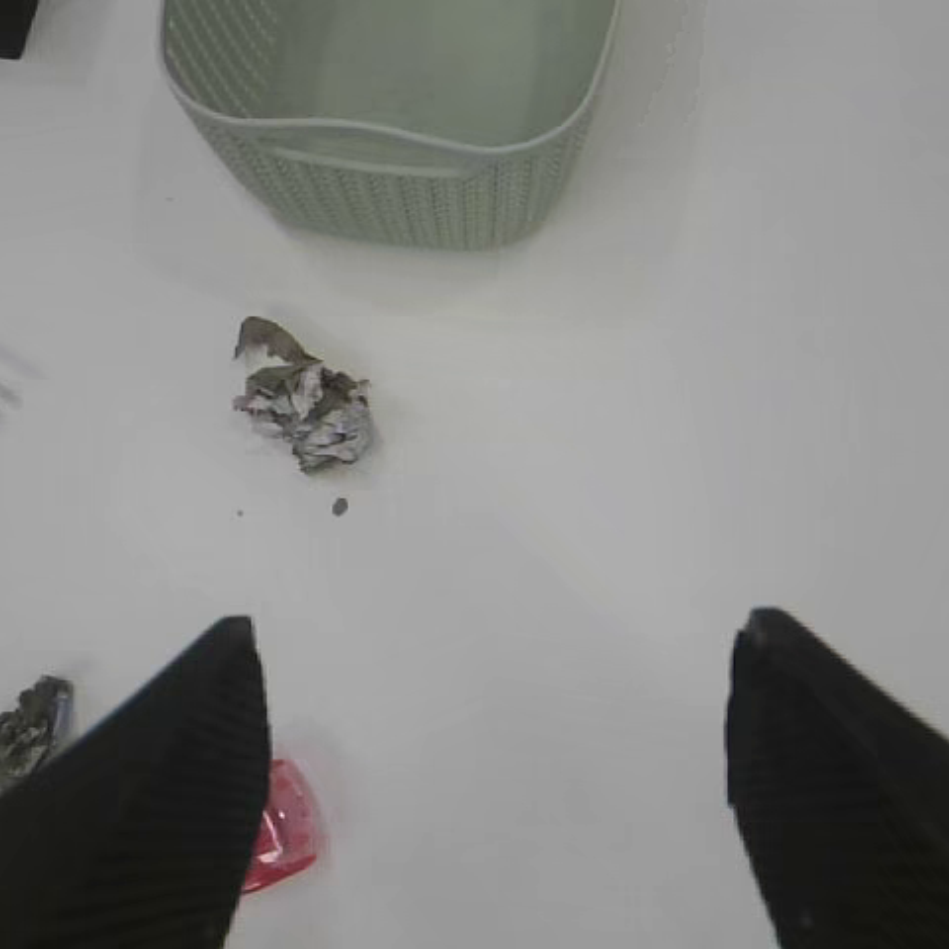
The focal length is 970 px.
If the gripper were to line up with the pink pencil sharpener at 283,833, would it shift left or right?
left
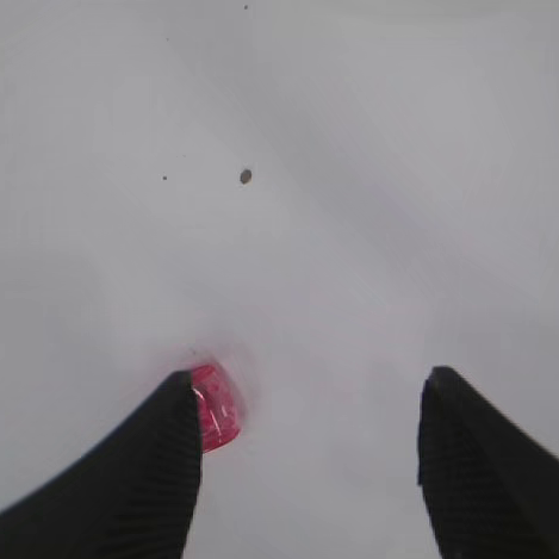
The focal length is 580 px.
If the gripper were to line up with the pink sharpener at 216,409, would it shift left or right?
left
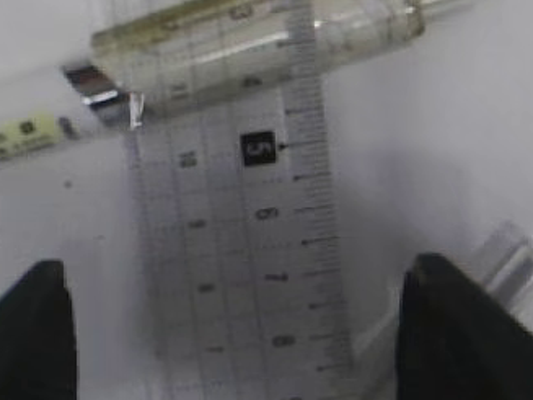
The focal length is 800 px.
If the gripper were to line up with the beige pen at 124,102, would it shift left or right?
left
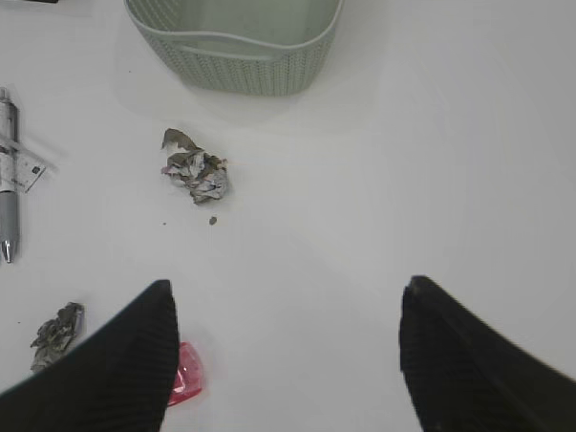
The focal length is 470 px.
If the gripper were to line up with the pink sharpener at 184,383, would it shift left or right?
left
